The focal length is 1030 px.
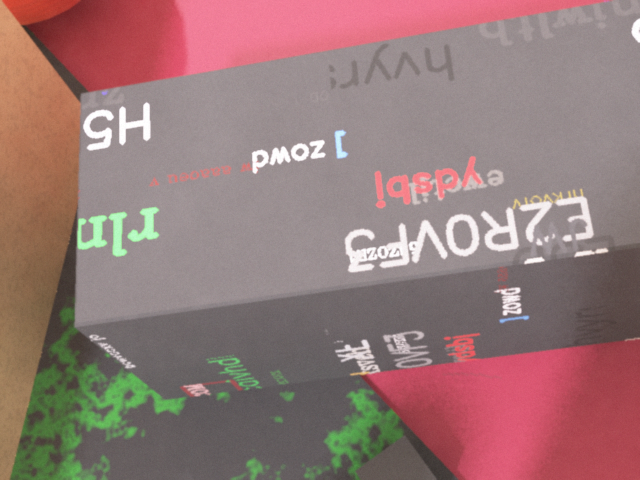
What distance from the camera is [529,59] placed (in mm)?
268

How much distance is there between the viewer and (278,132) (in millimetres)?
274

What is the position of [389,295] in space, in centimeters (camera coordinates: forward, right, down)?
(25.9, 1.8, 1.4)

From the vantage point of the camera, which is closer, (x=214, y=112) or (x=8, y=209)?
(x=214, y=112)

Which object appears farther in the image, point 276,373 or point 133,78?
point 133,78

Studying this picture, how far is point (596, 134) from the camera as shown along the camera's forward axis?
0.841 ft

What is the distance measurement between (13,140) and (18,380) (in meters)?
0.077

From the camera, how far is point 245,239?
0.263 meters

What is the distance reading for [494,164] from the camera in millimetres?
258

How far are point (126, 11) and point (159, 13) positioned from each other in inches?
0.55

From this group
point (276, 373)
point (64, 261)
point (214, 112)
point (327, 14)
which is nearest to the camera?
point (214, 112)

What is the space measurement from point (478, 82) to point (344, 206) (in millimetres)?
48

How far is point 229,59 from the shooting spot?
380mm

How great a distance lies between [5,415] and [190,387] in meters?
0.060

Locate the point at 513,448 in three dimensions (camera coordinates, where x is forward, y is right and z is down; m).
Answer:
(0.304, 0.057, 0.062)

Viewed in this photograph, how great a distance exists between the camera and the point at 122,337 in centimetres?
27.3

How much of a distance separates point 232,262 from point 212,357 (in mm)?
43

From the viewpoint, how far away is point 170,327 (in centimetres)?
26.9

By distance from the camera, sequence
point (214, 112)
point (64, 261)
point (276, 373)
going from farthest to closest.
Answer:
point (64, 261) → point (276, 373) → point (214, 112)

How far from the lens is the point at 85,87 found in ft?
1.273

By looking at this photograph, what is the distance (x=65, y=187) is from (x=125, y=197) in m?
0.088

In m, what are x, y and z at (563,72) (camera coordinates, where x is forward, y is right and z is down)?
(0.265, 0.063, -0.043)
